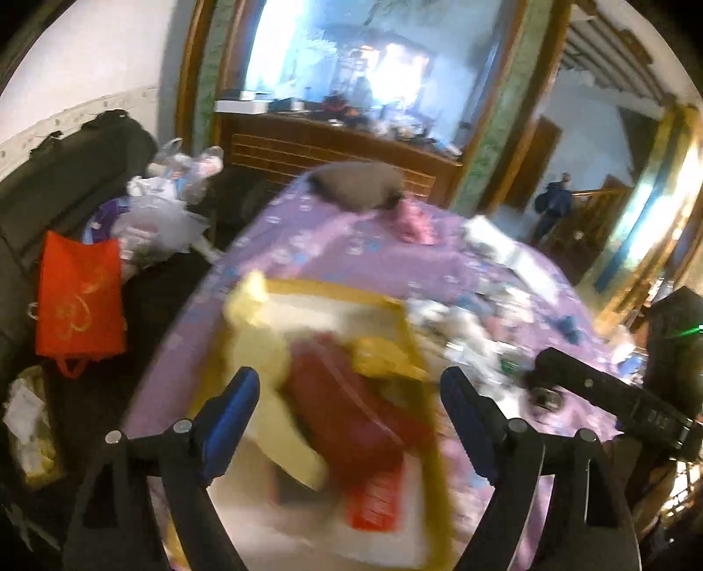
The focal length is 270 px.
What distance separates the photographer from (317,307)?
0.32m

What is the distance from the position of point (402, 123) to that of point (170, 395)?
1.28 metres

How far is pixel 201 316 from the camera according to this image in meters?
0.26

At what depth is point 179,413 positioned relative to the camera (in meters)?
0.18

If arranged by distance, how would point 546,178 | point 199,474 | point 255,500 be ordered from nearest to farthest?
point 199,474 → point 255,500 → point 546,178

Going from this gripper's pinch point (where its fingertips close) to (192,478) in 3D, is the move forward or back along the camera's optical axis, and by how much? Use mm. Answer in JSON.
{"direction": "back", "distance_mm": 82}

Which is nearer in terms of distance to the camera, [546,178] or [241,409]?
[241,409]

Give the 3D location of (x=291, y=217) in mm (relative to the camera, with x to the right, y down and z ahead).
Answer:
(-105, -141, 459)

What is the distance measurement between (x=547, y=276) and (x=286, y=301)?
0.75 m

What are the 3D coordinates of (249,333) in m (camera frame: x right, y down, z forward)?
(-0.087, 0.032, 0.220)

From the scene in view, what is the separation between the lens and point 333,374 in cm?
22.8

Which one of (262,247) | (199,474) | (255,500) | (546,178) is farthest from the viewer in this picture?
(546,178)

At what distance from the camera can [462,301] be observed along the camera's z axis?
0.43 metres

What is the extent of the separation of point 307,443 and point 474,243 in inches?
23.72

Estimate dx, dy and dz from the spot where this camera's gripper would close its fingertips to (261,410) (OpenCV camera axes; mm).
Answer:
(-65, 49, 48)

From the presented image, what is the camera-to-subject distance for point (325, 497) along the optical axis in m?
0.16

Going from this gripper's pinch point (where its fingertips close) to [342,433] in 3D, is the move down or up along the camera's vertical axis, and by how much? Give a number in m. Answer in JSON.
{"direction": "down", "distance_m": 0.067}

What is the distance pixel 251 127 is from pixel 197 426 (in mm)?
1317

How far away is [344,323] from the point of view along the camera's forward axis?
32.3cm

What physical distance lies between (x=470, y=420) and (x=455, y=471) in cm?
20.8

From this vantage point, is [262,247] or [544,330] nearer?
[262,247]

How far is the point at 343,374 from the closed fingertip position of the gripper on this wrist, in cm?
10.6

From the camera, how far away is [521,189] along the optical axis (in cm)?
371.3

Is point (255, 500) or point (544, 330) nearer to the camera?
point (255, 500)

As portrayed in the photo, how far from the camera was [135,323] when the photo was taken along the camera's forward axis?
0.56m

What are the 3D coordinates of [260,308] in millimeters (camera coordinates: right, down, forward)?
(-92, 13, 267)

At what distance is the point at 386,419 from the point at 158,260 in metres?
0.87
